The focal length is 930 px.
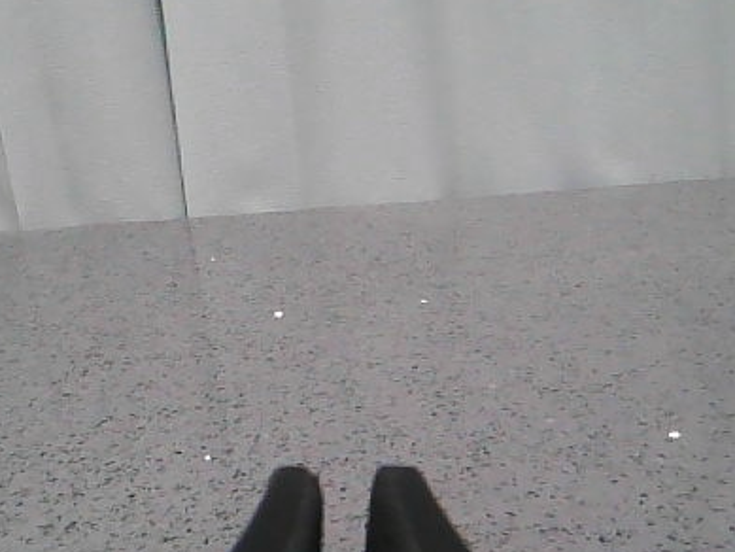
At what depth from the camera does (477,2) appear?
0.599m

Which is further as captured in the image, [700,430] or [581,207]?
[581,207]

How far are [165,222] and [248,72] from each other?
0.119m

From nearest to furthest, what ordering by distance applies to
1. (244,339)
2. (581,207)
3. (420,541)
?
(420,541) < (244,339) < (581,207)

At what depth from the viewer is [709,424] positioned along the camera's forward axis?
331 millimetres

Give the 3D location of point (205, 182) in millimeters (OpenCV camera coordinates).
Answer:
(-110, -63, 625)

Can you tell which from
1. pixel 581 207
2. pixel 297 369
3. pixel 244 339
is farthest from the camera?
pixel 581 207

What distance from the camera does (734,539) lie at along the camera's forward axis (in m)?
0.271

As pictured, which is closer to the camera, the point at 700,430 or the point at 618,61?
the point at 700,430

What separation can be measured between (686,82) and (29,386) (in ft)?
1.448

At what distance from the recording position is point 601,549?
271 millimetres

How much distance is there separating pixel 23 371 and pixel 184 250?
16.6 centimetres

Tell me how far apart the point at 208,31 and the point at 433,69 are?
14.7 centimetres

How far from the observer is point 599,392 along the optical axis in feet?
1.182

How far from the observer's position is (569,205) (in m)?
0.593

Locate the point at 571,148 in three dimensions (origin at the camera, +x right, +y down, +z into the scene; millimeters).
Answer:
(136, -85, 623)

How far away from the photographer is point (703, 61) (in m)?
0.605

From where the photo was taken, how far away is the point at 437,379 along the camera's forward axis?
0.382 m

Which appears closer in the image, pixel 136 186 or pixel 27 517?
pixel 27 517

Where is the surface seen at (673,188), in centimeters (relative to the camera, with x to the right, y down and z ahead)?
(19.8, -5.7, 60.9)

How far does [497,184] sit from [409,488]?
1.778 ft

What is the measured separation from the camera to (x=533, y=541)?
276 millimetres

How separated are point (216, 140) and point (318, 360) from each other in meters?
0.253
